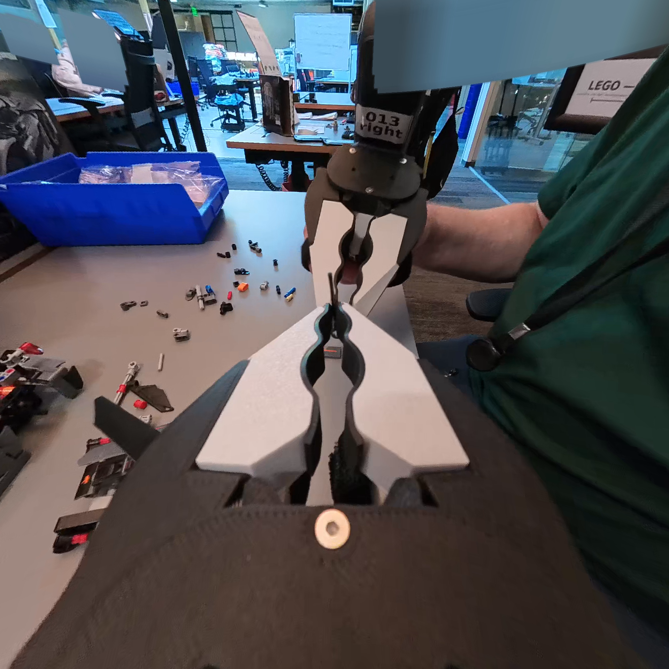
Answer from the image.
Question: Please tell me the depth of pixel (283,138) as seen from the camera. Report lengths in m.
Answer: 1.63 m.

Question: what is distance of pixel (576,365) to the camera
Report lengths in m.
Answer: 0.21 m.

Question: Work out whether pixel (485,296) or pixel (499,106) is the more distant one.
Answer: Pixel (499,106).

Question: Is it more than 1.2 m from the camera to pixel (263,93)? (yes/no)
Answer: Yes.

Question: Report the depth value at pixel (57,80). Report lengths in m.
Answer: 1.97 m.

